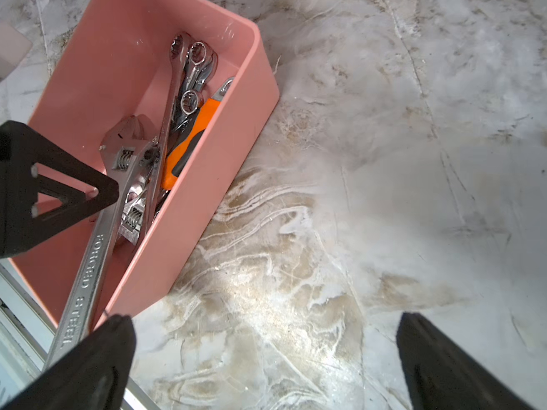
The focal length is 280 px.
<question>For alignment with the salmon-pink storage box at (116, 50), how should the TCP move across and up or down in its own frame (m)? Number only. Use signs: + is right and down.</question>
<answer>[-0.140, -0.064]</answer>
<question>For the next grasp on the large silver adjustable wrench at (99, 249), shift left or shift right?</question>
<answer>left</answer>
<question>How far forward along the gripper's axis does the large silver adjustable wrench at (99, 249) sit relative to the gripper's fingertips (m)? Number only.</question>
<answer>0.100</answer>
<question>How far ahead of your fingertips is the salmon-pink storage box at (116, 50), counting only the way the gripper faces (m)? Number only.</question>
<answer>0.210</answer>
